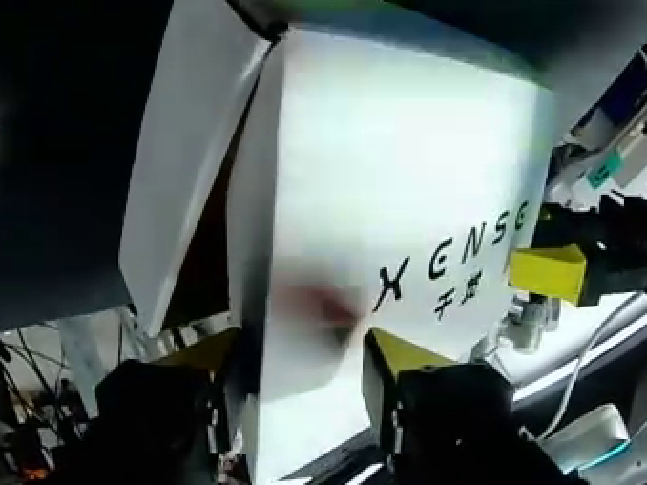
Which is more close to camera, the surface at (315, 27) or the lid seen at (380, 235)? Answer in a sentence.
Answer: Of the surface at (315, 27) and the lid seen at (380, 235), the camera is closer to the surface at (315, 27).
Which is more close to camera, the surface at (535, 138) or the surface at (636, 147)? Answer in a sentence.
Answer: Of the surface at (535, 138) and the surface at (636, 147), the camera is closer to the surface at (535, 138).
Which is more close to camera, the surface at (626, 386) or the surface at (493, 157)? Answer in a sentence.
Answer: Of the surface at (626, 386) and the surface at (493, 157), the camera is closer to the surface at (493, 157).
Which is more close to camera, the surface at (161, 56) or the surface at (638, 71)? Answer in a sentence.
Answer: Of the surface at (161, 56) and the surface at (638, 71), the camera is closer to the surface at (161, 56).
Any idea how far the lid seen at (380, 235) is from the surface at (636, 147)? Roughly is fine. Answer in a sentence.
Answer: The surface at (636, 147) lies at a distance from the lid seen at (380, 235) of about 475 cm.
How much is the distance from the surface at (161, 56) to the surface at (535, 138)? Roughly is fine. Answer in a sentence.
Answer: The Euclidean distance from the surface at (161, 56) to the surface at (535, 138) measures 17 cm.
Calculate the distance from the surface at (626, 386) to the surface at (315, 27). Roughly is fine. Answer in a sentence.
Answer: The 3D distance between the surface at (626, 386) and the surface at (315, 27) comes to 527 cm.
